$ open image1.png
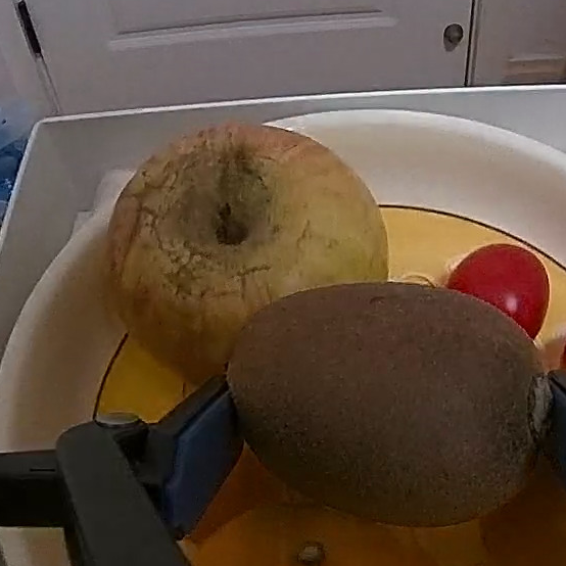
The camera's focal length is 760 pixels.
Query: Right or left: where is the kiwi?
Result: right
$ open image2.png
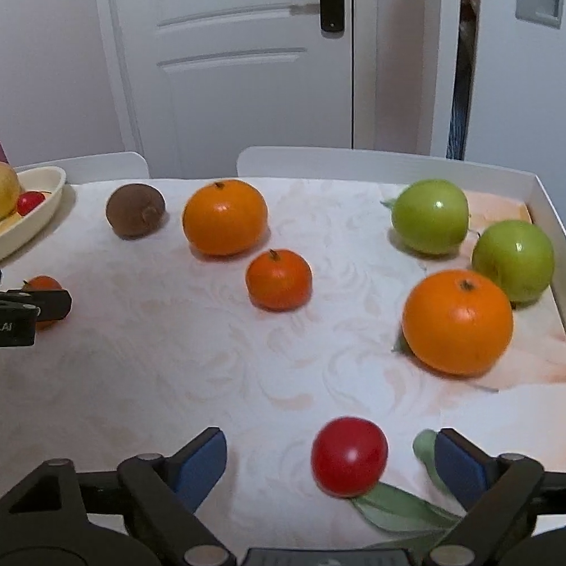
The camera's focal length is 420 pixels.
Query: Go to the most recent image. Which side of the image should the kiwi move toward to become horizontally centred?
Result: right
